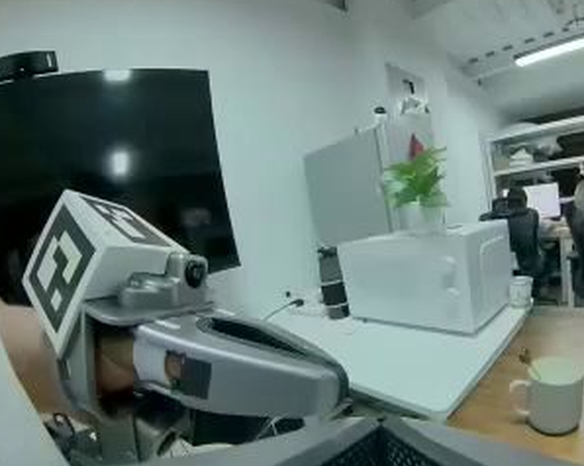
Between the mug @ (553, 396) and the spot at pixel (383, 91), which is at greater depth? the spot at pixel (383, 91)
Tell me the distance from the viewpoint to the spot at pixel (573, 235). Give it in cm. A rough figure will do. 124cm
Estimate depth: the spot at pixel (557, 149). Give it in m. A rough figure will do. 3.03m
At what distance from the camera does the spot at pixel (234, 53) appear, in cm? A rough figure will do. 150cm
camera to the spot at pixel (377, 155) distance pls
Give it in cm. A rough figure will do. 126cm
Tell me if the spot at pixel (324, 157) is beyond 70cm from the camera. yep
